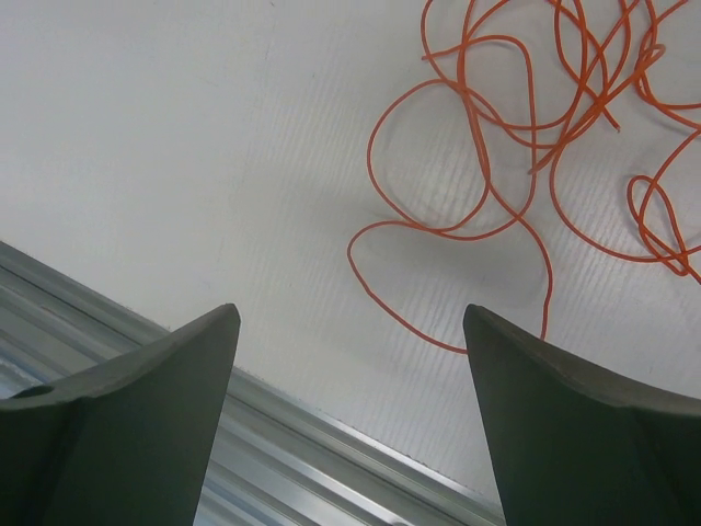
Q1. Estimate the camera's range to the surface at [569, 320]. Tell me briefly.
A1. Approximately 21.5 centimeters.

Q2. Seen from the camera, which is farther off, the surface at [168, 78] or the surface at [446, 163]? Tell me briefly.
A2. Probably the surface at [168, 78].

Q3. the surface at [513, 174] or the surface at [231, 293] nearer to camera
Answer in a sentence.
A3. The nearer one is the surface at [513, 174].

Q4. Compare the depth of the surface at [347, 501] and the surface at [513, 441]. Which is farther? Answer in a sentence.
A4. My answer is the surface at [347, 501].

